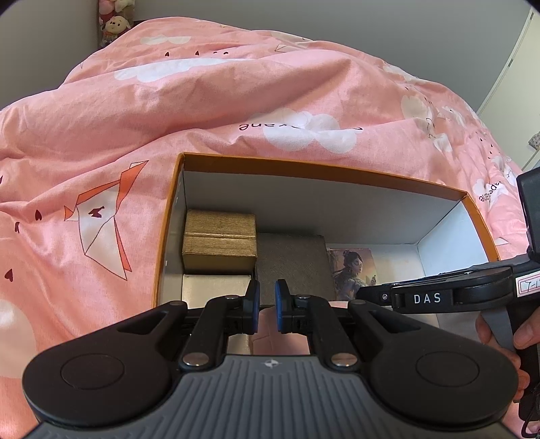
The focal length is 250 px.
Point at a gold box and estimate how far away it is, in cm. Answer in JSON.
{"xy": [220, 241], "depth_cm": 19.4}
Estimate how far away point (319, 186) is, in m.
0.202
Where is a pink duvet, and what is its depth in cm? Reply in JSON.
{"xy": [88, 151], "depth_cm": 24.9}
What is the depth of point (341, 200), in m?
0.219
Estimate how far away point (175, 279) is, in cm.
16.9
